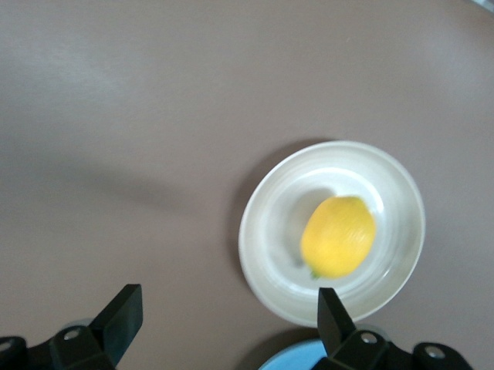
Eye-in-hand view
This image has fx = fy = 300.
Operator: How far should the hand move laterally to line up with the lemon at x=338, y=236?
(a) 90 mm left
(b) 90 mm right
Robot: b
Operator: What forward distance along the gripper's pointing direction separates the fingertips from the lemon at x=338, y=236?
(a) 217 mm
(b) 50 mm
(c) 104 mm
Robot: c
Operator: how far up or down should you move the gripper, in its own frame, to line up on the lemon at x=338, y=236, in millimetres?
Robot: 10 mm up.
